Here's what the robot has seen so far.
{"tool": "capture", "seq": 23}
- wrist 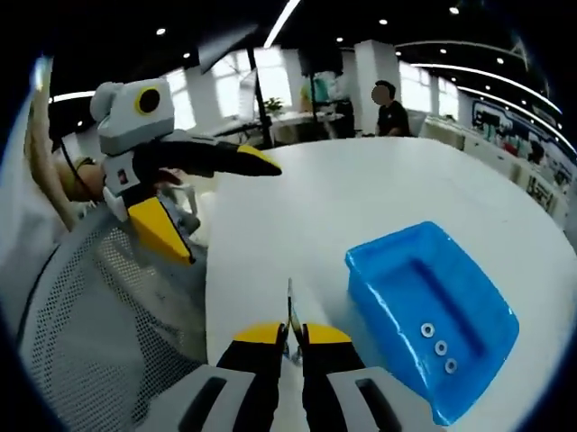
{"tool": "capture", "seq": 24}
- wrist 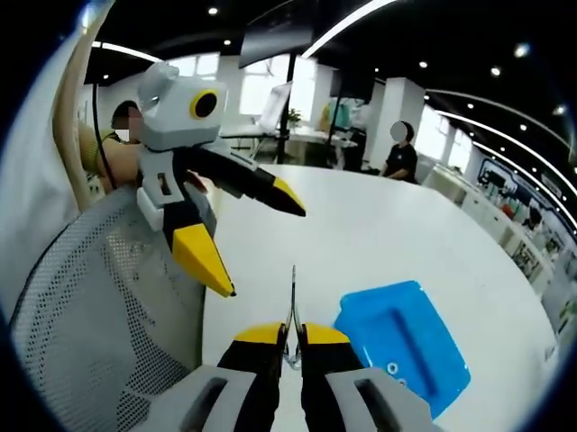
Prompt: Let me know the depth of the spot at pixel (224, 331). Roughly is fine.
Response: I'd estimate 18cm.

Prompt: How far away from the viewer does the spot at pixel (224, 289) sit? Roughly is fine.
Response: Looks like 10cm.

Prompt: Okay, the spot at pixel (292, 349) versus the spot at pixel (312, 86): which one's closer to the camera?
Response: The spot at pixel (292, 349) is closer to the camera.

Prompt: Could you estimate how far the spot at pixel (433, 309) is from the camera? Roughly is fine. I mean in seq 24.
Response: Estimated at 17cm.

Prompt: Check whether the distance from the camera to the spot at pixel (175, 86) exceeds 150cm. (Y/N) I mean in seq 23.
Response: Y

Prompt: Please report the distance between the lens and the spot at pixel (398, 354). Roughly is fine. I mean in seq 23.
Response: Roughly 10cm.

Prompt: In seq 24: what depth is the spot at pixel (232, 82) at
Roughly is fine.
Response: 290cm from the camera.

